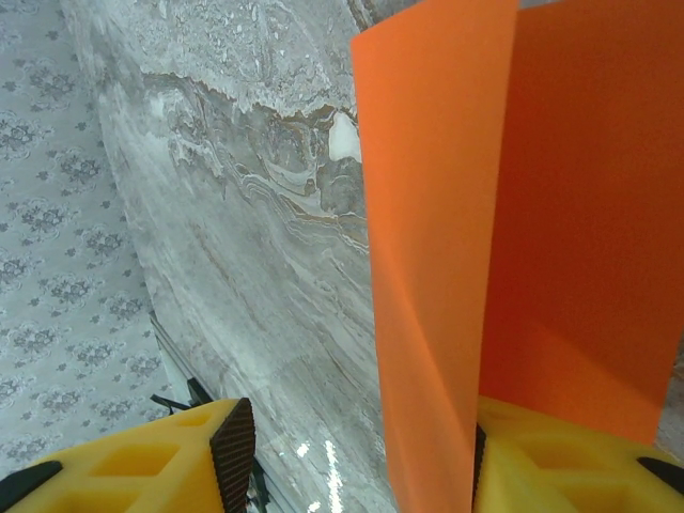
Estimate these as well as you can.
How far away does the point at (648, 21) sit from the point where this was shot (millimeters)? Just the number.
71

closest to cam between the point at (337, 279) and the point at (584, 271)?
point at (584, 271)

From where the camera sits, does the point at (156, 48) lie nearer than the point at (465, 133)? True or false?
False

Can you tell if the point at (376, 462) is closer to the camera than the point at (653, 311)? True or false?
False

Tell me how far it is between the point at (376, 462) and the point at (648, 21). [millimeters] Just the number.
201

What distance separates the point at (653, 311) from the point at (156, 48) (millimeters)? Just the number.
307

